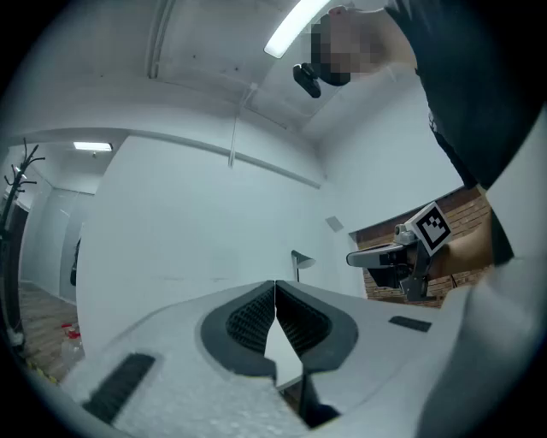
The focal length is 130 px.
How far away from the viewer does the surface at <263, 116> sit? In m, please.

1.85 m

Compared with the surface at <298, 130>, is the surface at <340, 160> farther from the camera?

no

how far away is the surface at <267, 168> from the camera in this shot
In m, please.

1.42 m

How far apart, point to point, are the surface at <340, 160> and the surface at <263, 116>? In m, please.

1.47 m

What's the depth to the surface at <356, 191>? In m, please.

1.52 m

